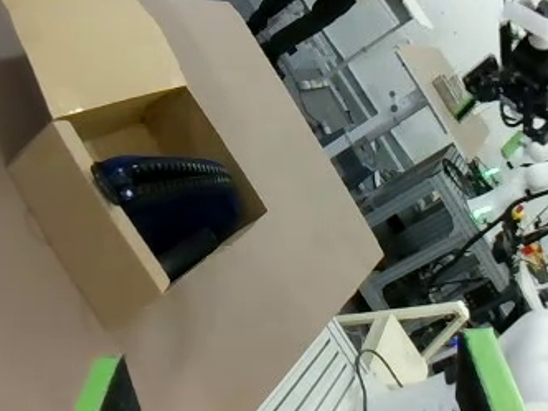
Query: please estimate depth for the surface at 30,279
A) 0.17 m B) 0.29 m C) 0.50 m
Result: C)
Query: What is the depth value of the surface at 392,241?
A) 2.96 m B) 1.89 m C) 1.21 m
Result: A)
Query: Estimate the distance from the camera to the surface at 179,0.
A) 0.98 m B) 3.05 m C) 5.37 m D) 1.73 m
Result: A)
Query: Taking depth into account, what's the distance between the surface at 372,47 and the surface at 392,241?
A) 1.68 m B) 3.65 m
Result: A)
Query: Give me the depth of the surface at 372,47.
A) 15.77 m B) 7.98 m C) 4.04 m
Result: C)
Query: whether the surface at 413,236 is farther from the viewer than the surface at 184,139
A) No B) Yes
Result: B)
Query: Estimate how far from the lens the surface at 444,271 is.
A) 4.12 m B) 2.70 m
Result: B)
